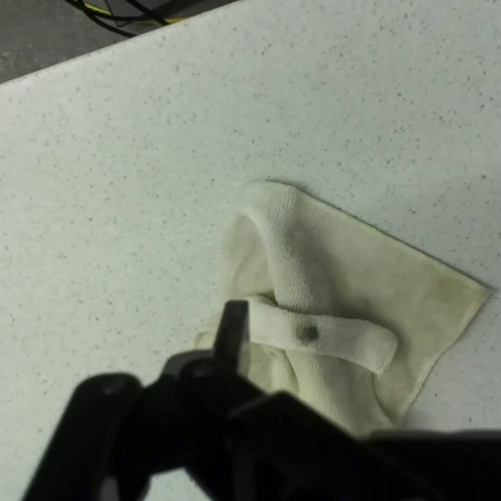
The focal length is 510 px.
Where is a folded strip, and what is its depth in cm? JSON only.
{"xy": [353, 341], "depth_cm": 33.8}
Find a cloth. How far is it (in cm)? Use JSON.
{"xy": [297, 268], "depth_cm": 32.1}
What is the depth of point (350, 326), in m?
0.332
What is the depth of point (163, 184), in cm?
34.2
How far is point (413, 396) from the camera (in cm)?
38.4
